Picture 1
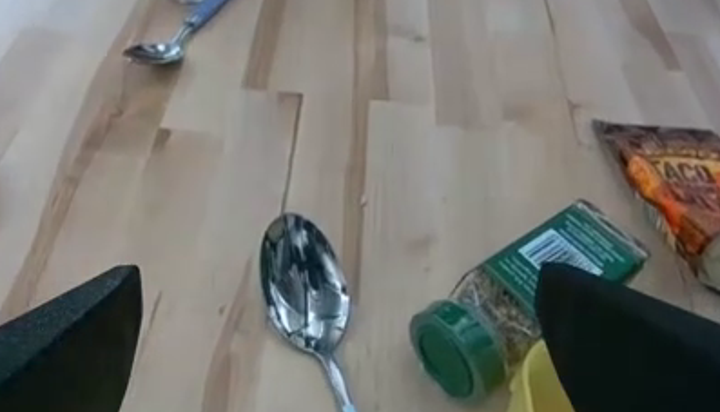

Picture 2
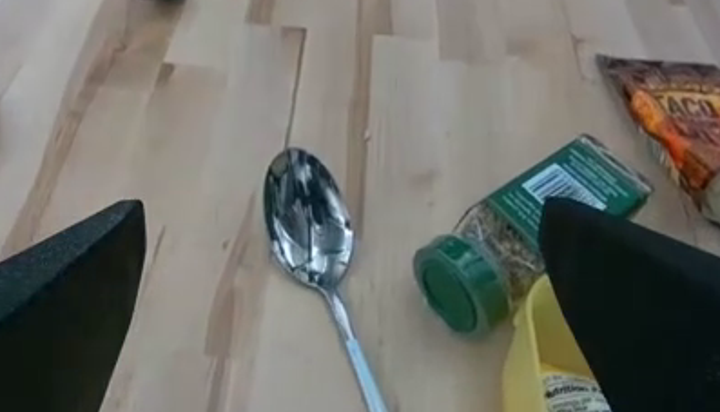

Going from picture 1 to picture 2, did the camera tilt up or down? down
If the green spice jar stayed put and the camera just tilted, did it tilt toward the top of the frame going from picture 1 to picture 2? no
